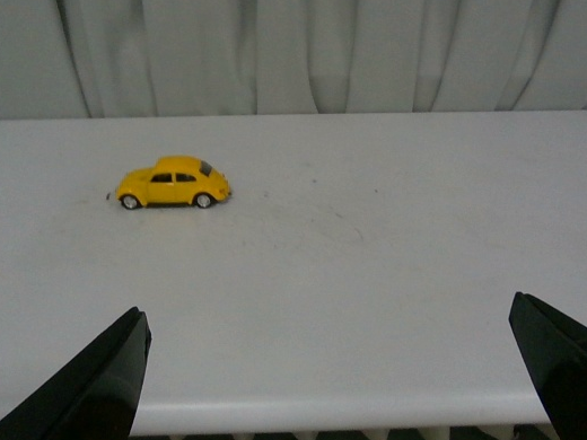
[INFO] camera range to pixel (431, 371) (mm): 325
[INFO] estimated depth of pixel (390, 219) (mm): 487
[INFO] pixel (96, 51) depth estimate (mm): 589
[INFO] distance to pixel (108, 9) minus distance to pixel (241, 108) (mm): -104
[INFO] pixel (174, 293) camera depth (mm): 389
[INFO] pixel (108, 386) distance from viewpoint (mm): 79
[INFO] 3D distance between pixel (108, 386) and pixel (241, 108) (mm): 622
